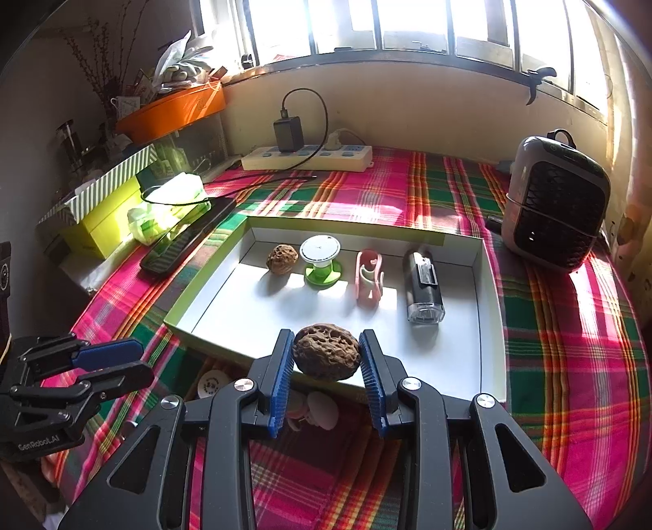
Input: Edge to edge, how wide is the pink clip?
(A) 4.4 cm (B) 2.3 cm
Output: B
Input: From the image, estimate how long the pink clip really is.
(A) 4.7 cm (B) 2.8 cm
Output: A
Input: Please determine how far apart the walnut seen at (x=324, y=350) and the orange bin seen at (x=175, y=111) are.
(A) 31.1 cm (B) 18.8 cm (C) 51.3 cm
Output: C
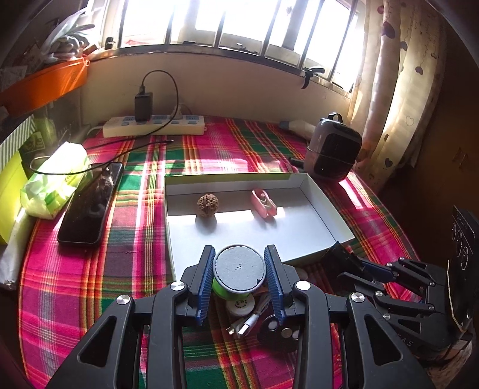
Input: Edge to edge, how wide is the walnut?
(A) 5.5 cm (B) 1.3 cm (C) 2.6 cm (D) 11.5 cm
Output: C
Input: Please determine how far apart the walnut seen at (x=208, y=201) and the white box tray seen at (x=307, y=226) are.
(A) 7.5 cm (B) 15.3 cm
Output: B
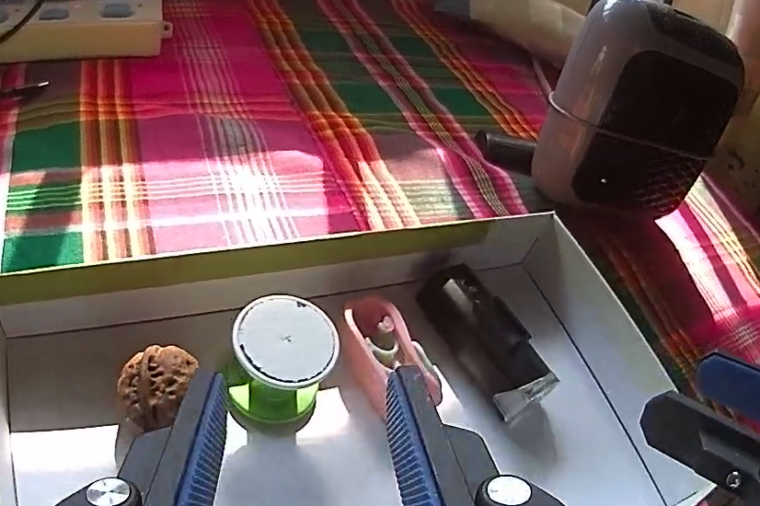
Input: Edge to edge, how wide is the round white lid seen at (x=287, y=342)?
(A) 27.2 cm (B) 13.5 cm (C) 6.8 cm (D) 3.4 cm
Output: D
Input: Please determine how far apart the walnut seen at (x=155, y=379) and the plaid cloth seen at (x=287, y=109) are.
(A) 37.0 cm (B) 20.4 cm
Output: B
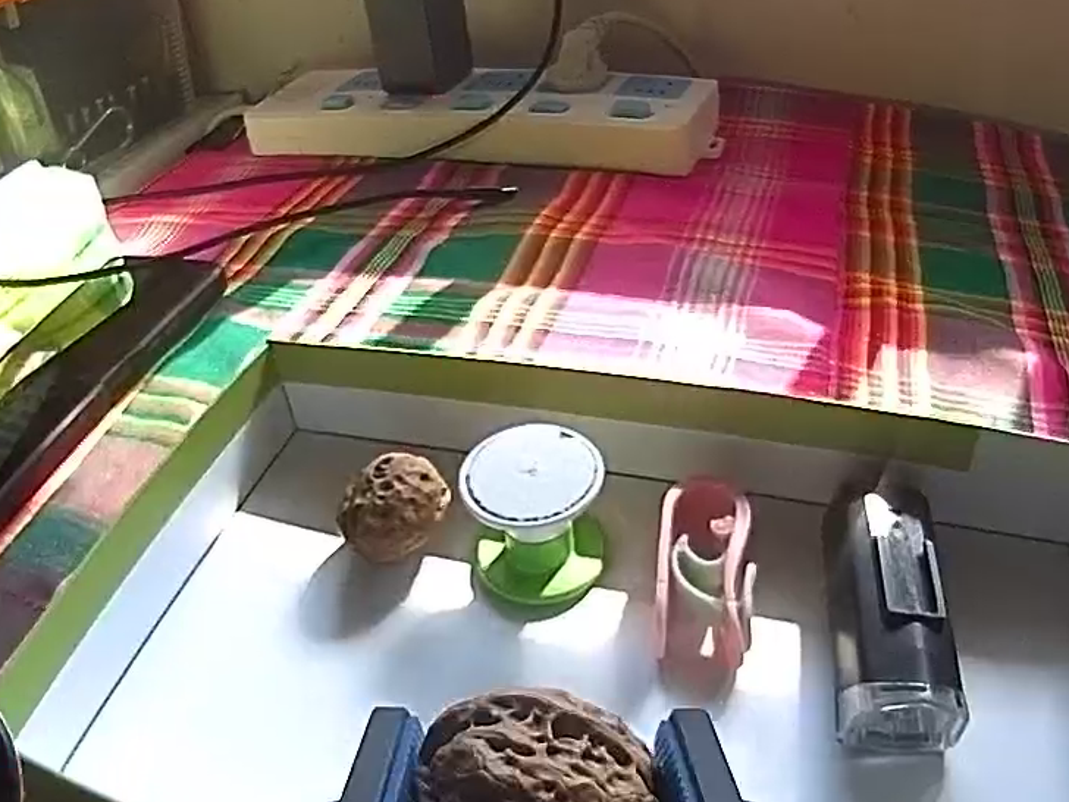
Input: Please determine how far apart the pink clip seen at (x=702, y=520) and the walnut seen at (x=532, y=792) are.
(A) 42.3 cm (B) 12.9 cm (C) 23.3 cm (D) 7.1 cm
Output: B
